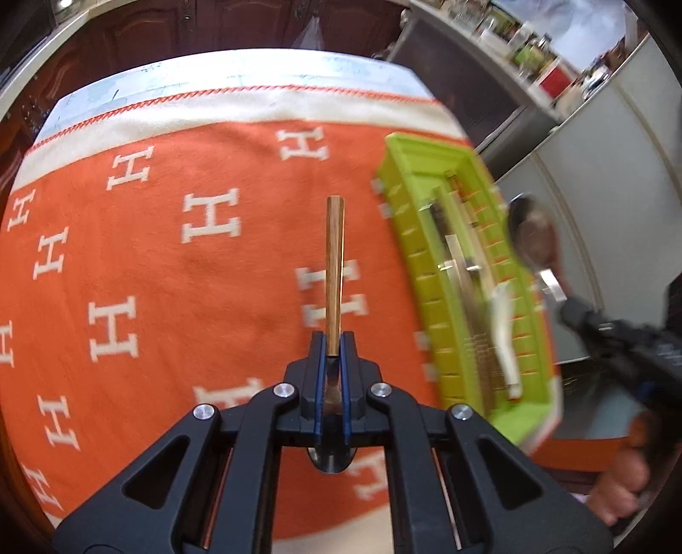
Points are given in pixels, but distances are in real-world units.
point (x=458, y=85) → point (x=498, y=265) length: 686 mm
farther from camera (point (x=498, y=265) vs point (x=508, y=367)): point (x=498, y=265)
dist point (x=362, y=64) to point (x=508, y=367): 491 mm
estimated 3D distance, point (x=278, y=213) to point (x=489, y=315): 220 mm
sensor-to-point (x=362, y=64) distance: 352 mm
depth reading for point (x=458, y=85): 588 mm
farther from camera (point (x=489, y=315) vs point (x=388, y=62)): point (x=388, y=62)
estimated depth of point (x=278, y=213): 205 mm
